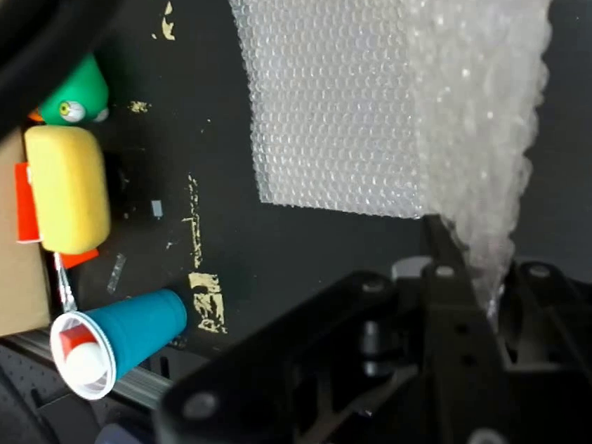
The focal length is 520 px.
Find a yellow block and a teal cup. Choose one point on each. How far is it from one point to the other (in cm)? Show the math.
Yellow block: pixel (63, 151), depth ≈ 58.5 cm
Teal cup: pixel (142, 321), depth ≈ 59.6 cm
Offset in the image plane ≈ 21.3 cm
Depth offset = 59.6 − 58.5 = 1.1 cm
Straight-line distance = √(offset in the image plane² + depth offset²) = √(21.3² + 1.1²) = 21.3 cm
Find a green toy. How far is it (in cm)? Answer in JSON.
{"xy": [73, 105], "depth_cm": 59.0}
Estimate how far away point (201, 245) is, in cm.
59.8
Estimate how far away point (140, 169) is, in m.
0.624
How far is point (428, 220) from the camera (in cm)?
16.3
